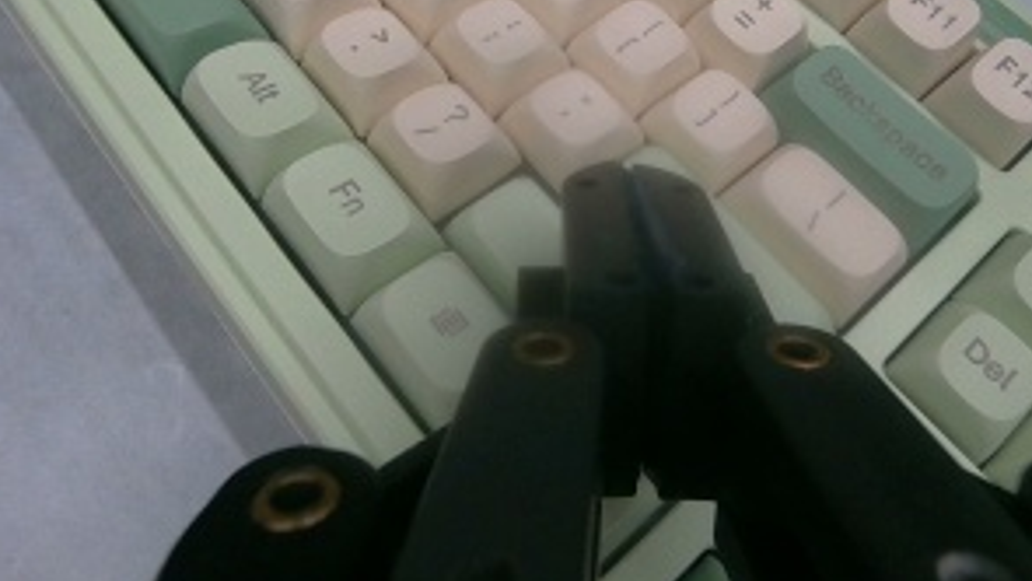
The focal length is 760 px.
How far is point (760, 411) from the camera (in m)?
0.066
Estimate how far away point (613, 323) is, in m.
0.077
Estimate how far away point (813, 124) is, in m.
0.125
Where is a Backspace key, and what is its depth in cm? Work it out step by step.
Position in the image: (883, 145)
Opposite edges: (796, 69), (953, 218)
Size in the image = √((953 - 796)² + (218 - 69)²) = 216 px
Real size ≈ 3.5 cm
Distance = focal length × real size / size in the image = 760 × 3.5 / 216 = 12.3 cm
